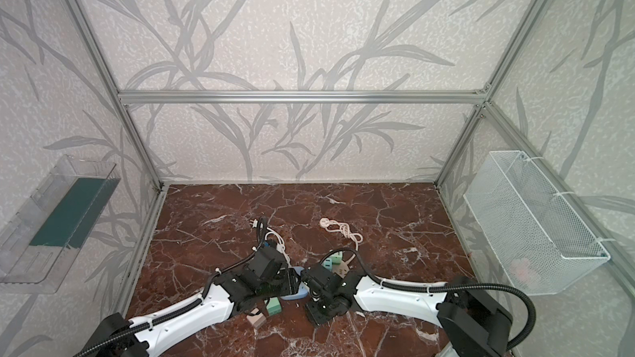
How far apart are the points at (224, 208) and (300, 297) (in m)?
0.47
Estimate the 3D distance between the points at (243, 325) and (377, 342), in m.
0.39
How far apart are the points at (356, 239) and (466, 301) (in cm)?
53.3
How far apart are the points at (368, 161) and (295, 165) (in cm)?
30.2
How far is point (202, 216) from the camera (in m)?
1.13
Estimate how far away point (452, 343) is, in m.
0.48
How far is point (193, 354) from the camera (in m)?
0.82
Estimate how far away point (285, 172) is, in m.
1.25
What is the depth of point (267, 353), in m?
0.82
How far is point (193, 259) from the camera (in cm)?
101.6
